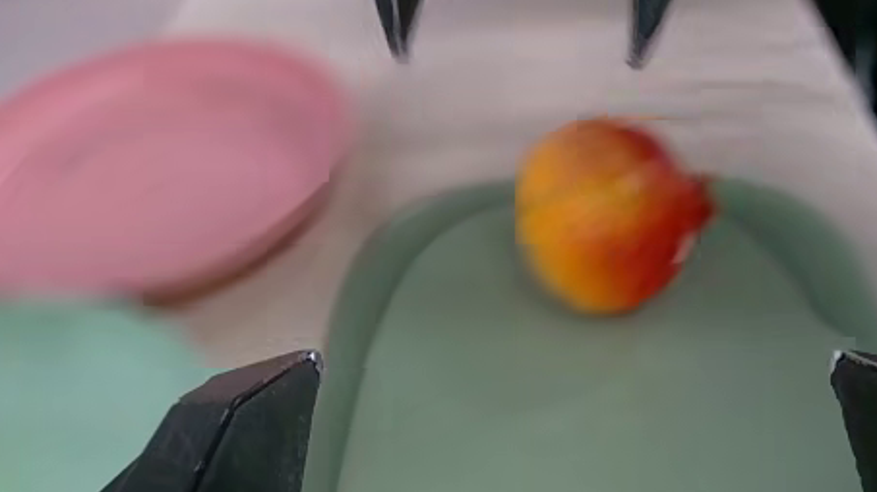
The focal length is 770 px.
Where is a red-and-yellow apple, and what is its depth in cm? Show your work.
Location: (608, 212)
Opposite edges: (531, 149), (671, 278)
Span in the image = √((671 − 531)² + (278 − 149)²) = 190 px
True span ≈ 6.7 cm
Distance = focal length × true span ÷ span in the image = 770 × 6.7 ÷ 190 = 27.2 cm
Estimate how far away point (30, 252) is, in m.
0.327
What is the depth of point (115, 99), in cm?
40.1
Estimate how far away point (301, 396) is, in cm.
9.6
